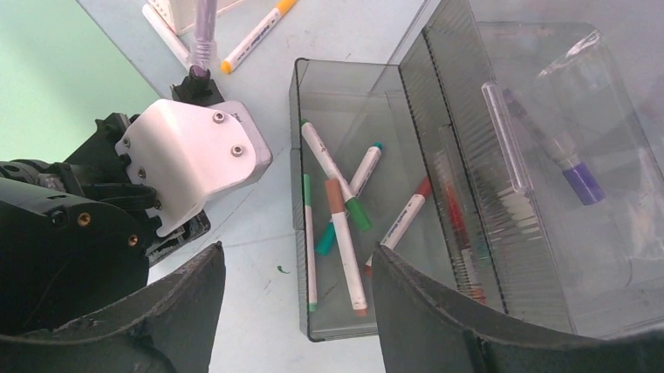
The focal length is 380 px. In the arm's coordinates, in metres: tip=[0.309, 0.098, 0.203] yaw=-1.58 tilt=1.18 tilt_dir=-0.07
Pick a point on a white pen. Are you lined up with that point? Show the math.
White pen: pixel (266, 25)
Going straight down, the gripper lands at: (263, 287)
Offset right in the picture: about -0.006 m
Offset up in the picture: about 0.266 m
Picture right, in the arm's axes = (cos(yaw), sin(yaw)) = (cos(-1.58), sin(-1.58)) = (-0.009, -1.000)
Picture up, in the arm's axes = (-sin(yaw), cos(yaw)) = (1.000, -0.009)
Move = offset right * picture right + offset up * picture up = -0.006 * (-0.009, -1.000) + 0.266 * (1.000, -0.009) = (0.266, 0.004) m
Goal = tip + move = (0.309, 0.098) + (0.266, 0.004) = (0.575, 0.102) m
Distance to move = sqrt(0.266^2 + 0.004^2) = 0.266 m
Lined up (within 0.02 m)? 0.266 >= 0.02, so no
